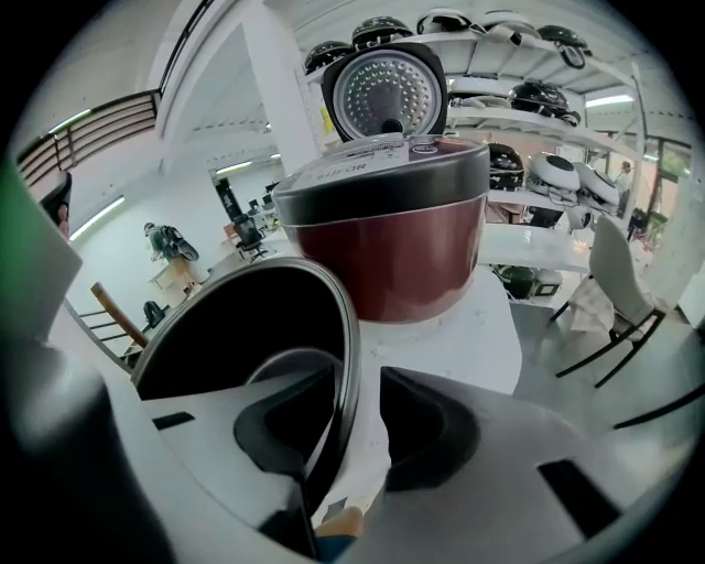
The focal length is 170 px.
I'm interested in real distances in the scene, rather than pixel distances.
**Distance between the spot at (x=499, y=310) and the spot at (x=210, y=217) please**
498.6 cm

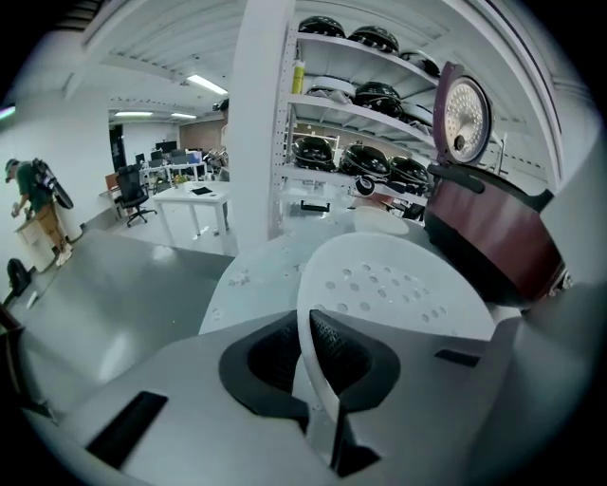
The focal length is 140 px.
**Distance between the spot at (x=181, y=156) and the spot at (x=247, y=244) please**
468.1 cm

